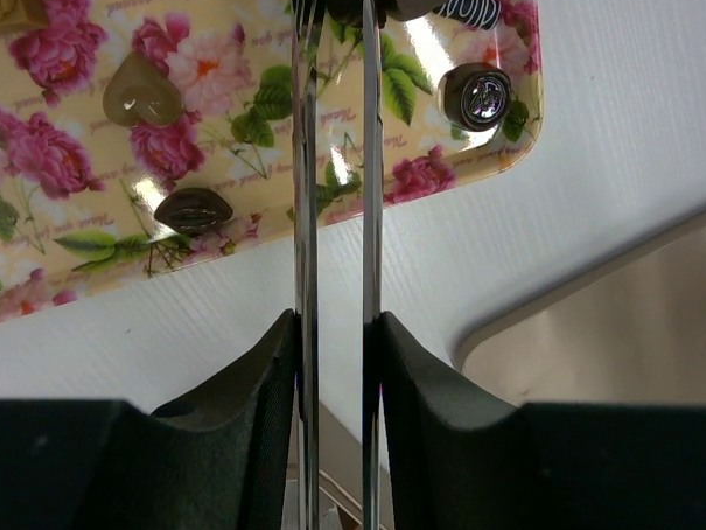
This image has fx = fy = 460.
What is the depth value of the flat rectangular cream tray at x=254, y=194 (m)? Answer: 0.20
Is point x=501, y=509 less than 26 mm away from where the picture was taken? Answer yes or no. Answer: no
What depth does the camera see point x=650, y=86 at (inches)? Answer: 8
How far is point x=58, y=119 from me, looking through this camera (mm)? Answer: 180
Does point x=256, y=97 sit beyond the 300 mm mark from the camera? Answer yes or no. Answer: no
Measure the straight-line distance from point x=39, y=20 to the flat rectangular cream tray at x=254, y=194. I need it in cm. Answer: 10
